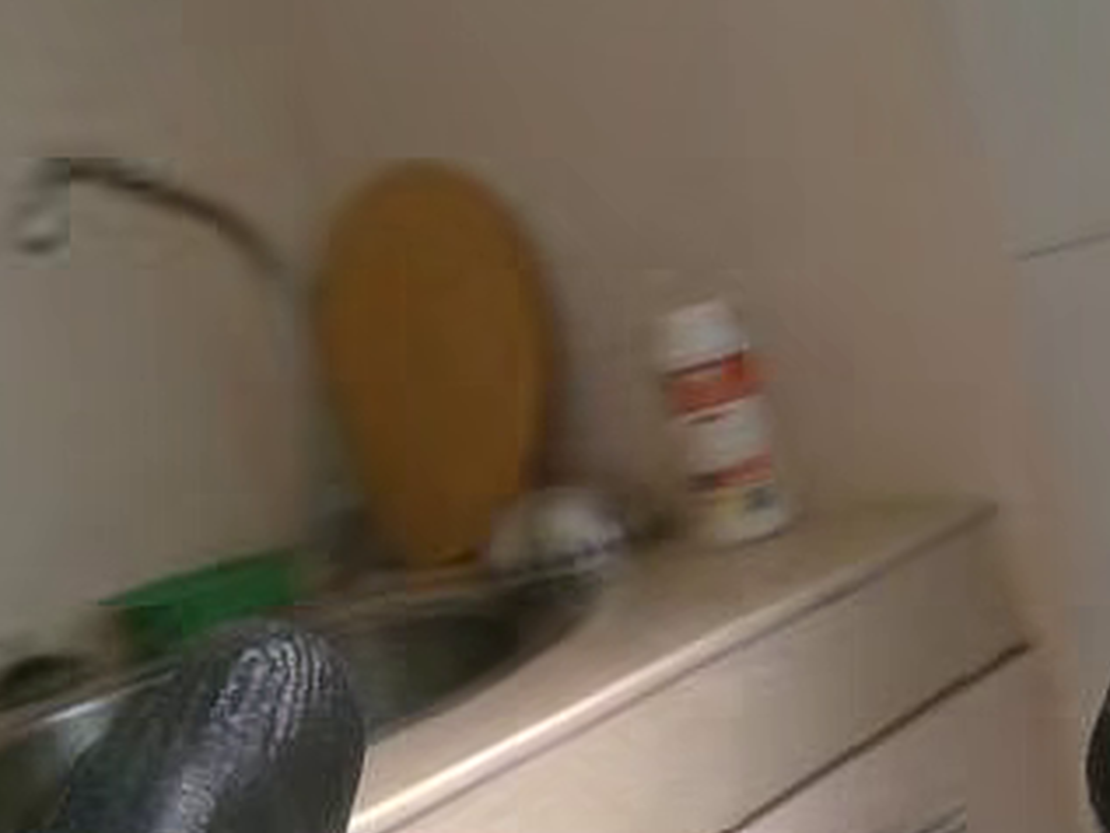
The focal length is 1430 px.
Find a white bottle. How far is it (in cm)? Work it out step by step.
Pixel: (737, 498)
Endpoints: (677, 432), (770, 411)
Size in pixels = sqrt((770 - 677)^2 + (432 - 411)^2) = 95 px
Actual size ≈ 5.3 cm
Depth = focal length * actual size / size in pixels = 1430 * 5.3 / 95 = 79.8 cm
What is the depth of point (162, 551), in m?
1.02
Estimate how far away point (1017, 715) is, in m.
0.71
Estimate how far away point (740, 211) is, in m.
0.83
